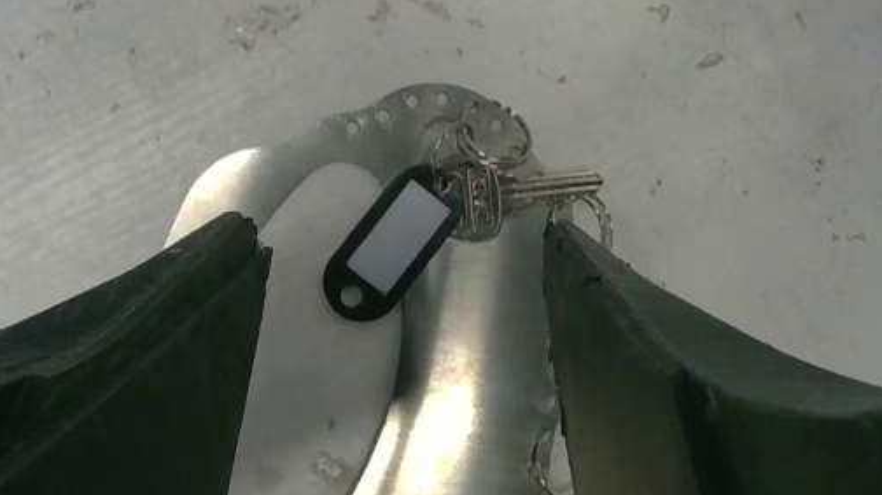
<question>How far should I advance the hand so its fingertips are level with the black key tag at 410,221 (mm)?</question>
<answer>37 mm.</answer>
